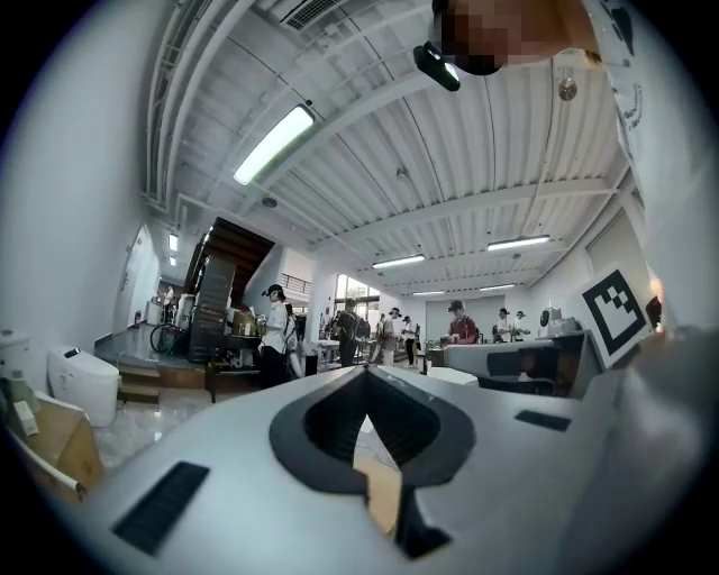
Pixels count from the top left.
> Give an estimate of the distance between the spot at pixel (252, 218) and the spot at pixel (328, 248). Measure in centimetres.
About 154.2 cm
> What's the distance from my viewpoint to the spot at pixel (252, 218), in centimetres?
About 246.0 cm
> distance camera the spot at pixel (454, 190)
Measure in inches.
About 75.3 in
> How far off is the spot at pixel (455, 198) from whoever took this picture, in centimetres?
About 204.6 cm
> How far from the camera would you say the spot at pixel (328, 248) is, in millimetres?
About 3405 mm
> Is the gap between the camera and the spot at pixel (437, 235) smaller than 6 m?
Yep
